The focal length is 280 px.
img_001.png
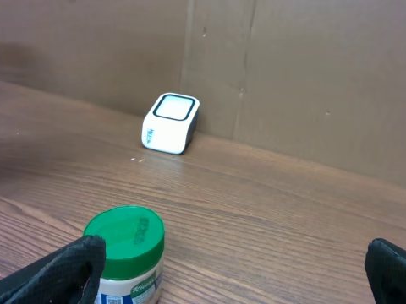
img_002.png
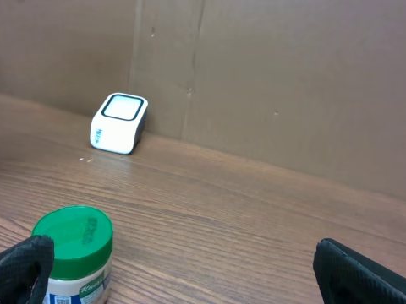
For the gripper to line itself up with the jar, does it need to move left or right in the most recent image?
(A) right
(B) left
B
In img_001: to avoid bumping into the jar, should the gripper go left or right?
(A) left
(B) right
B
